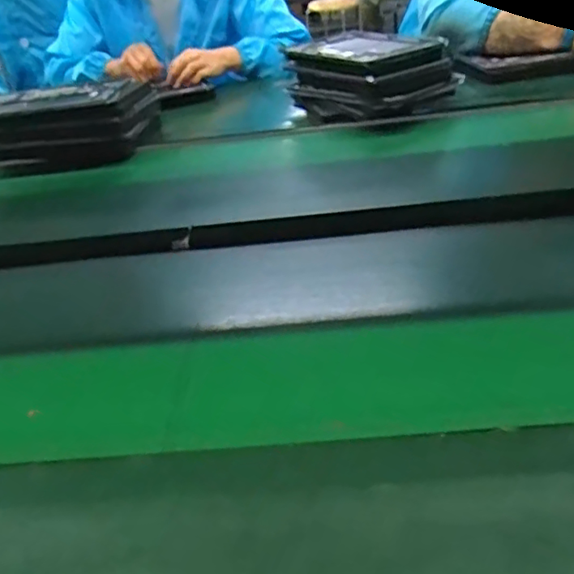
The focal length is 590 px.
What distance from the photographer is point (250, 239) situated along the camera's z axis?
682 mm

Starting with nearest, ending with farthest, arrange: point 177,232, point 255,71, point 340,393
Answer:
point 340,393, point 177,232, point 255,71

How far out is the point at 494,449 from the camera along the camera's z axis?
0.382 m

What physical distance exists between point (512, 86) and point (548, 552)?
88.0cm

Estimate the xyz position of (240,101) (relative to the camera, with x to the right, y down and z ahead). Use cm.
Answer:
(-9.9, -39.3, 124.4)

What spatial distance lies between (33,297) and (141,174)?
312 mm

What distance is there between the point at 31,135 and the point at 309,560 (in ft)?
2.747

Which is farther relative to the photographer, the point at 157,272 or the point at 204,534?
the point at 157,272

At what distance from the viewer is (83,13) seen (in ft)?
4.256

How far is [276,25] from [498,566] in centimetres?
120.3

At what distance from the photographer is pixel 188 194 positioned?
0.888 metres

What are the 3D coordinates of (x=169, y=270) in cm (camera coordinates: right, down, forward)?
(-13.2, -1.9, 65.8)

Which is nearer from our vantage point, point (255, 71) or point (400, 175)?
point (400, 175)

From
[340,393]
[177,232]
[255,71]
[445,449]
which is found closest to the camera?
[445,449]

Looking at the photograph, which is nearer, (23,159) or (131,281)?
(131,281)

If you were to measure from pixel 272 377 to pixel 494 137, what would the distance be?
67.7 centimetres

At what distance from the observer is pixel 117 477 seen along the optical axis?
1.338 feet

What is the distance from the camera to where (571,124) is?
3.187 ft

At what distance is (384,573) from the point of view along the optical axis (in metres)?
0.338

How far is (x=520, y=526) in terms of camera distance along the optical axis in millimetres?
345

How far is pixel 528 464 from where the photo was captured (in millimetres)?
371

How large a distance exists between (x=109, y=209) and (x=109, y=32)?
0.627 meters

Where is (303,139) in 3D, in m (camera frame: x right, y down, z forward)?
(0.026, -0.233, 0.924)
